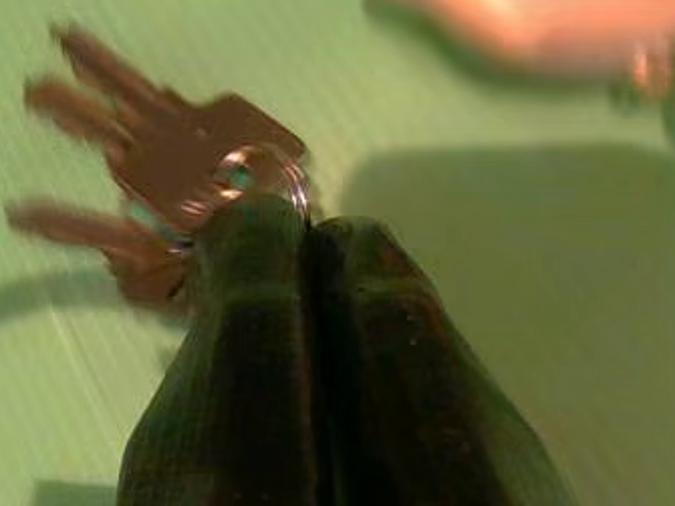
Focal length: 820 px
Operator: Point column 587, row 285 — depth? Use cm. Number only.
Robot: 12.3
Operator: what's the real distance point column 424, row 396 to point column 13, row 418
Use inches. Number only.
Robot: 3.5
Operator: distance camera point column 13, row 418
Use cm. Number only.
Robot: 13.0
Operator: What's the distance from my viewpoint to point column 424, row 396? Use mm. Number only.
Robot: 67
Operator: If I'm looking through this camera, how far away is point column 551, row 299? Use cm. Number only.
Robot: 12.3
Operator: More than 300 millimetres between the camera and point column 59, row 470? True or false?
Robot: False
